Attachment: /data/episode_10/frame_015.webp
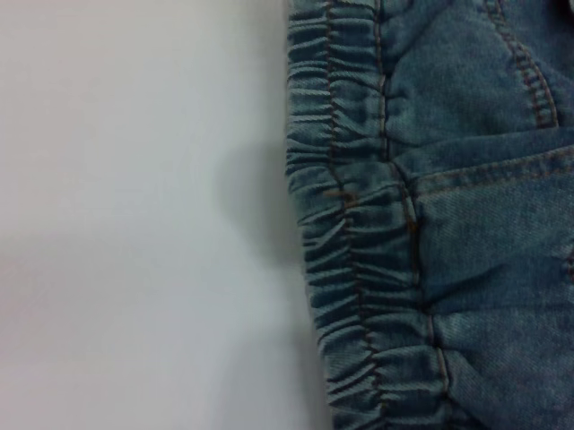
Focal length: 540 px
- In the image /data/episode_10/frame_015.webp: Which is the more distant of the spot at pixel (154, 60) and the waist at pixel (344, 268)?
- Comparing the spot at pixel (154, 60) with the waist at pixel (344, 268), the object at greater depth is the spot at pixel (154, 60).
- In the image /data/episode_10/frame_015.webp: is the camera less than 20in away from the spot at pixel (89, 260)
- yes
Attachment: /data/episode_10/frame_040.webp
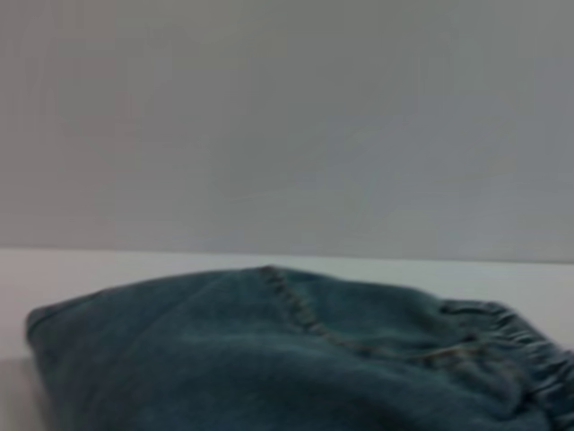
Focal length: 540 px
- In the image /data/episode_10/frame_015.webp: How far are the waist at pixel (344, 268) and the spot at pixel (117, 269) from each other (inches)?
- The Euclidean distance from the waist at pixel (344, 268) to the spot at pixel (117, 269) measures 3.8in.
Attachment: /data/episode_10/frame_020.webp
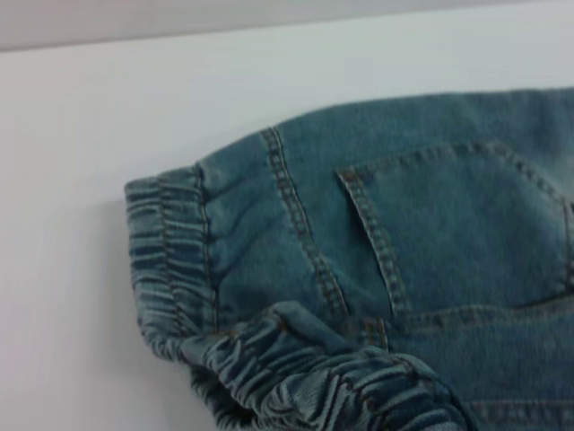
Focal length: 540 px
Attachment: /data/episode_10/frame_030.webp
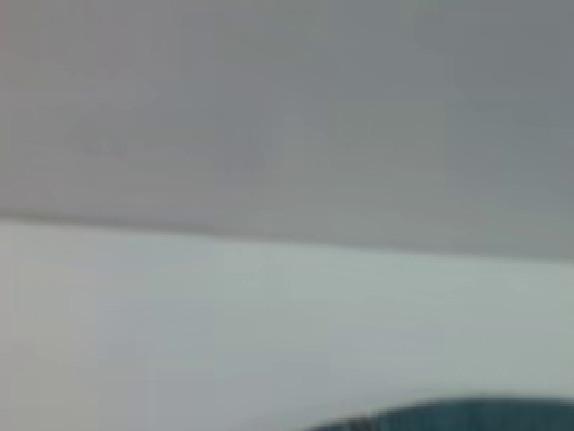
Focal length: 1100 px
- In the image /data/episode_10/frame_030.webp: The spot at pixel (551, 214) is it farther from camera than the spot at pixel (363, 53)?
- yes
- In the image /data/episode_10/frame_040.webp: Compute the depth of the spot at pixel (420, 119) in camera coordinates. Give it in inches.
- Seen from the camera, the spot at pixel (420, 119) lies at a depth of 19.0in.
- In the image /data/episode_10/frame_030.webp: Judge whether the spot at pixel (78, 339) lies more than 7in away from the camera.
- yes
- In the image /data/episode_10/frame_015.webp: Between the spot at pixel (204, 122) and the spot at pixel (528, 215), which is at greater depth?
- Of the spot at pixel (204, 122) and the spot at pixel (528, 215), the more remote from the camera is the spot at pixel (204, 122).
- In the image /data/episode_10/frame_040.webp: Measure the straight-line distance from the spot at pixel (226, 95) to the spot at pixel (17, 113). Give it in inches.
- The straight-line distance between the spot at pixel (226, 95) and the spot at pixel (17, 113) is 5.3in.
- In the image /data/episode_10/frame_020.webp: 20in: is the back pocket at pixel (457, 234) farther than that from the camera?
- no
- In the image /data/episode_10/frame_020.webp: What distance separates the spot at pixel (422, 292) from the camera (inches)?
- In camera coordinates, the spot at pixel (422, 292) has a depth of 11.9in.
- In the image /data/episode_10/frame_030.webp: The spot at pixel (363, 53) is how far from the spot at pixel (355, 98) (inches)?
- The distance separating the spot at pixel (355, 98) and the spot at pixel (363, 53) is roughly 0.8in.
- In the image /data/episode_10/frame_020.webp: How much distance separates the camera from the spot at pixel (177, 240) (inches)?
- Looking through the camera, the spot at pixel (177, 240) is about 11.9in away.
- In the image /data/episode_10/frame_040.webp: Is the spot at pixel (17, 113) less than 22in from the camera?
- yes
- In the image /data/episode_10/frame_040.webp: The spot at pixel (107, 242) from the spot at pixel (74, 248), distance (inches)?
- In the real scene, the spot at pixel (107, 242) and the spot at pixel (74, 248) are separated by 0.9in, point to point.
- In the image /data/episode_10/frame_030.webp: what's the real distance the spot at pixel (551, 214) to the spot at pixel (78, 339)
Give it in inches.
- The distance of the spot at pixel (551, 214) from the spot at pixel (78, 339) is about 8.1in.
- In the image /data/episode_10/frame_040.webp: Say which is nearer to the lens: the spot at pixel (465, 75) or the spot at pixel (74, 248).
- Of the two, the spot at pixel (465, 75) and the spot at pixel (74, 248), the one nearest the camera is the spot at pixel (74, 248).
